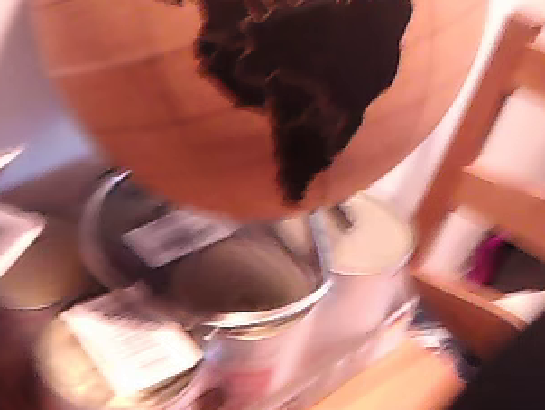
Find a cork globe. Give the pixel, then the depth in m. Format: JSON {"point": [264, 20], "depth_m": 0.375}
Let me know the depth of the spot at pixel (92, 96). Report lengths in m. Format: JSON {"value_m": 0.415}
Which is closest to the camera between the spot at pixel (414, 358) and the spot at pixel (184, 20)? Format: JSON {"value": "spot at pixel (184, 20)"}
